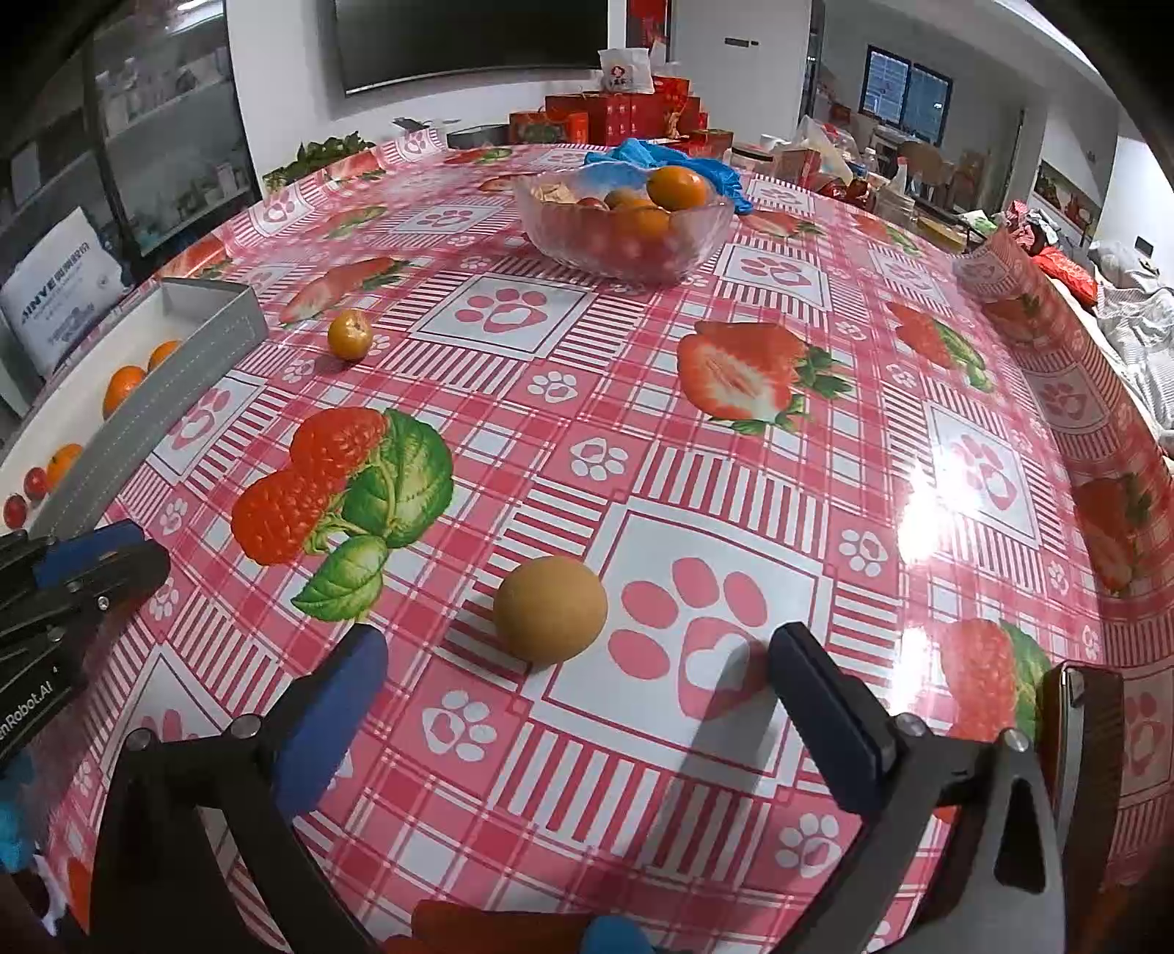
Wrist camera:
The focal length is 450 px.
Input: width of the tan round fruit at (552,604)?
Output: 1.0 inches
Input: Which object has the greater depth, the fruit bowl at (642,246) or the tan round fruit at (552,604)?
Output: The fruit bowl
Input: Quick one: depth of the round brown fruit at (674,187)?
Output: 8.6 inches
